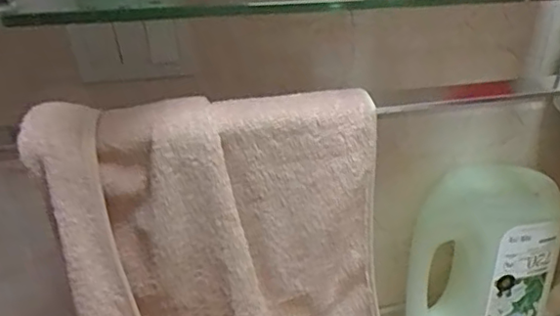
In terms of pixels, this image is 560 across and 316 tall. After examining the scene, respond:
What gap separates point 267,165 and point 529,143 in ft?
1.155

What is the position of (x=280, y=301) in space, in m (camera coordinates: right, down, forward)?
(0.003, 0.122, 0.518)

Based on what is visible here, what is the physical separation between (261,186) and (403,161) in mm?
241

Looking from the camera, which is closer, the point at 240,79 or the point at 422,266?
the point at 240,79

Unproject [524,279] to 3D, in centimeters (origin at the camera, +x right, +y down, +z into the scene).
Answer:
(26.4, 13.3, 60.6)

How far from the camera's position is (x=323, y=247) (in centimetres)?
46.8

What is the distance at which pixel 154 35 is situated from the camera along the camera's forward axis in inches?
18.87

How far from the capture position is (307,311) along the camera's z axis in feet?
1.726

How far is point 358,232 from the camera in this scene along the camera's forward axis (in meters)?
0.479

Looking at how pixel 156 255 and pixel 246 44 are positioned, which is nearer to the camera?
pixel 156 255

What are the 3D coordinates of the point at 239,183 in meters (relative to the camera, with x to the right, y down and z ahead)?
(-0.025, 0.018, 0.430)

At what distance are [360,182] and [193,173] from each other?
11.5 centimetres

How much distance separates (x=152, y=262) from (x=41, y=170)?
4.16 inches

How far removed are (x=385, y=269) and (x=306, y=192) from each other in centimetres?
33.9

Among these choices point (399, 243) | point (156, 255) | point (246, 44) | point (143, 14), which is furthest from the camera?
point (399, 243)

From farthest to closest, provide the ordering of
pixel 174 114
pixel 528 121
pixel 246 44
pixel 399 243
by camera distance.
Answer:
pixel 399 243, pixel 528 121, pixel 246 44, pixel 174 114

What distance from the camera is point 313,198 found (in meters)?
0.437

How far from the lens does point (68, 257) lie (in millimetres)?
420

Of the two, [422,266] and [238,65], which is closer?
[238,65]

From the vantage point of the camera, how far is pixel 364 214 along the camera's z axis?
45.8 centimetres

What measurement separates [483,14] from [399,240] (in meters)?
0.296

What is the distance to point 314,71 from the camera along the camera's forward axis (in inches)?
21.19

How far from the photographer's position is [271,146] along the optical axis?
1.340ft
